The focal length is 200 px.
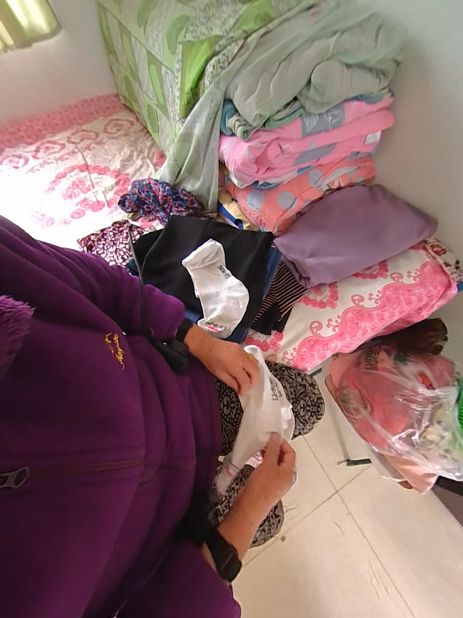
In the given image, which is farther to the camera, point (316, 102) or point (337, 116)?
point (337, 116)

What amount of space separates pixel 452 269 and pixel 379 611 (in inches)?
50.12

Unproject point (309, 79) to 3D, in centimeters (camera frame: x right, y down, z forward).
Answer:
(17.5, -51.1, 45.4)

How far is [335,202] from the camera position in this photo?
0.622m

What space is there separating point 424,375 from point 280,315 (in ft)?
1.606

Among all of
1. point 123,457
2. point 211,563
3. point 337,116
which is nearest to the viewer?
point 123,457

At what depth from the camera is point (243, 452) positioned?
1.183 ft

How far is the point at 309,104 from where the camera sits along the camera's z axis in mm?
476

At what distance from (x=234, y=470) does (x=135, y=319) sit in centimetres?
30.6

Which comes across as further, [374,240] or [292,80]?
[374,240]

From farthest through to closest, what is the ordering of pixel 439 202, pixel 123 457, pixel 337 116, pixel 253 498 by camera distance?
pixel 439 202 → pixel 337 116 → pixel 253 498 → pixel 123 457

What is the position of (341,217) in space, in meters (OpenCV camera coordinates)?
(0.329, -0.274, 0.609)

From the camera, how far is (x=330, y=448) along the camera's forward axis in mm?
977

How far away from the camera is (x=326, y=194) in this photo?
684 mm

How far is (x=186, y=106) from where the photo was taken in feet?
1.854

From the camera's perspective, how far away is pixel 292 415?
0.432 meters

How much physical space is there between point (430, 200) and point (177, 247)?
139.2 cm

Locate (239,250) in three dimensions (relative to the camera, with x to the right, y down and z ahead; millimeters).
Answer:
(20, -153, 533)

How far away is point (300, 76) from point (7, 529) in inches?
30.59

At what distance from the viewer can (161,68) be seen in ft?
2.063

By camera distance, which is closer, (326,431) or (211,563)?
(211,563)

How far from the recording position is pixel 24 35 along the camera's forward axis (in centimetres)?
87.2

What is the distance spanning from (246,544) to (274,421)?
16.4 centimetres
